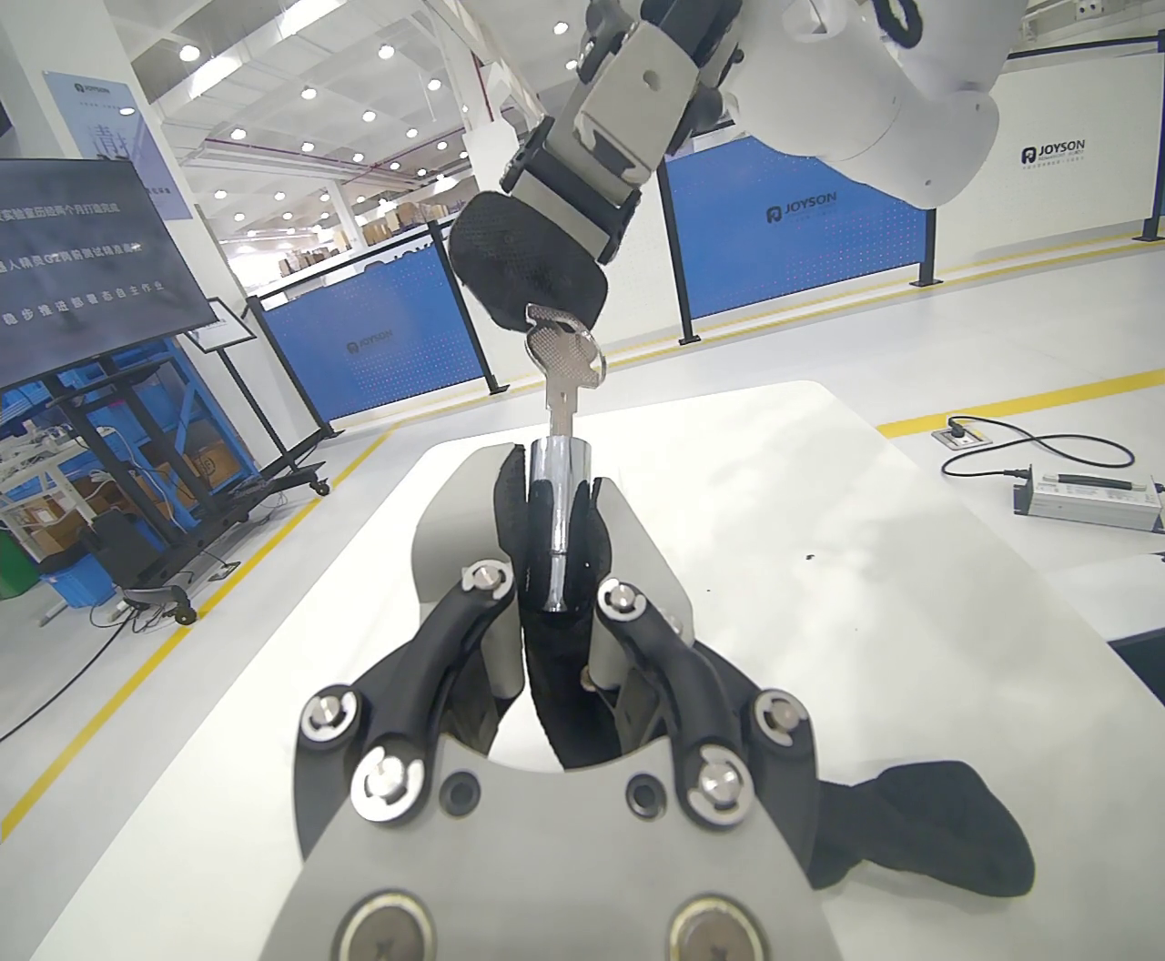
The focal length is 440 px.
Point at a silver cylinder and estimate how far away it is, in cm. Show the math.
Pixel: (560, 461)
Edge pixels: (558, 436), (558, 612)
Apparent size = 612 - 436 = 176 px
True size ≈ 5.0 cm
Depth = focal length * true size / apparent size = 440 * 5.0 / 176 = 12.5 cm
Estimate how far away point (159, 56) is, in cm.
250.4
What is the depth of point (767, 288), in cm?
268.8
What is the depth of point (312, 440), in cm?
340.5
